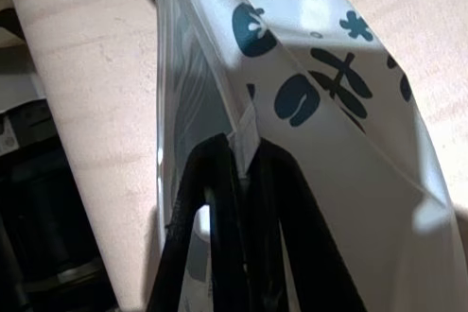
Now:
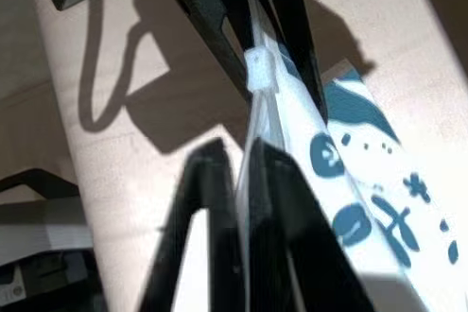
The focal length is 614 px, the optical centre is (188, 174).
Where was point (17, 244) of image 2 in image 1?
[2, 95]
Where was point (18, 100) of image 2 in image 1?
out of view
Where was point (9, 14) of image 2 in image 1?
out of view
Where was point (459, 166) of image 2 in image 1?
out of view
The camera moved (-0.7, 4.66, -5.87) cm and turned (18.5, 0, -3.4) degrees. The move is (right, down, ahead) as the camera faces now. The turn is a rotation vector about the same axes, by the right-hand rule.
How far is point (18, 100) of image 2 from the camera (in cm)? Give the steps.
Same point in image 1: out of view, so can't triangulate
Depth ≈ 128.9 cm
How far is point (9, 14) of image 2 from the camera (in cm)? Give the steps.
Same point in image 1: out of view, so can't triangulate
Depth ≈ 136.0 cm
